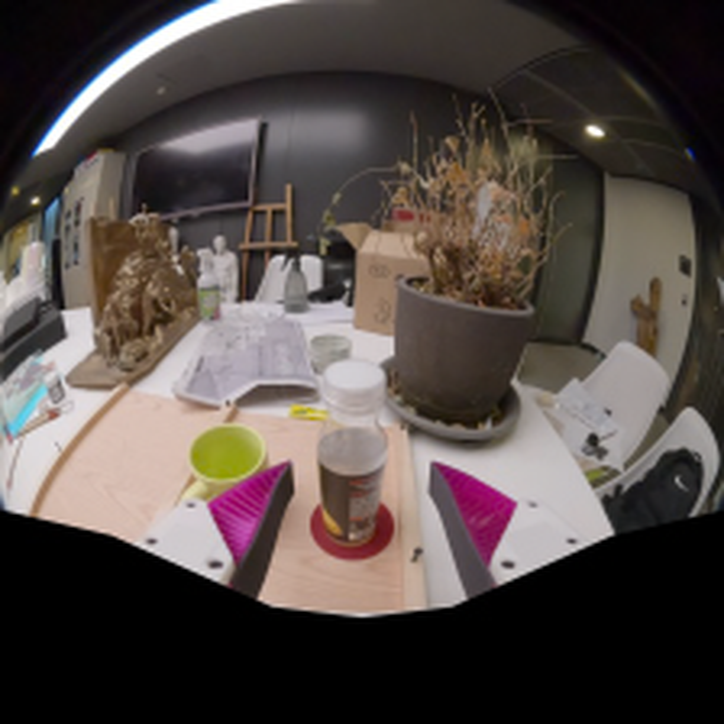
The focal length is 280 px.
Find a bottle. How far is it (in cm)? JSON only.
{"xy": [353, 447], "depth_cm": 18.1}
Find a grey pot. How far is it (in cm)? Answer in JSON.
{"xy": [454, 363], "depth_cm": 36.7}
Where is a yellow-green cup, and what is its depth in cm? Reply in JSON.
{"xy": [224, 457], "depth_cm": 26.6}
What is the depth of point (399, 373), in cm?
46.0
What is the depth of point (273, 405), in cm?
45.2
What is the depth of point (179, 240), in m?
2.085
